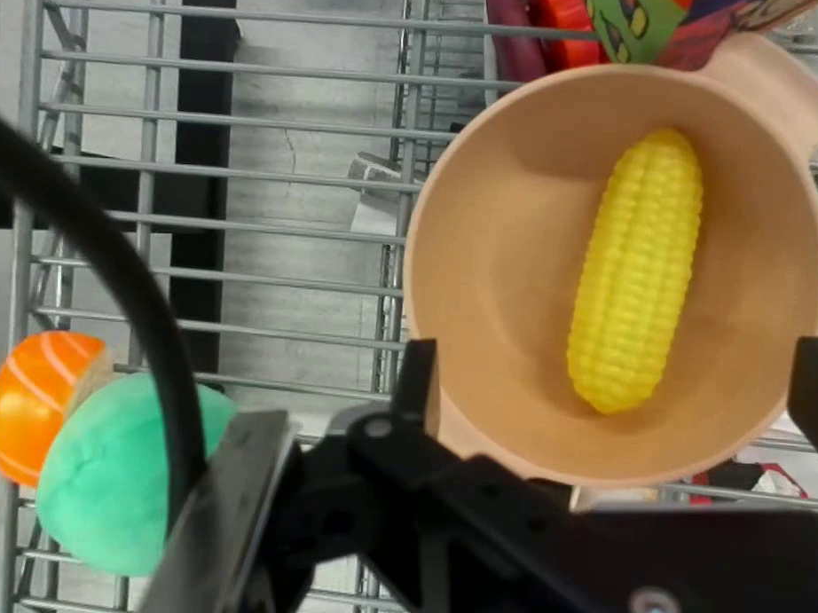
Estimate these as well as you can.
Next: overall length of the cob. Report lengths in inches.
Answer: 4 in
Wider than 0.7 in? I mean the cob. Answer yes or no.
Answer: Yes
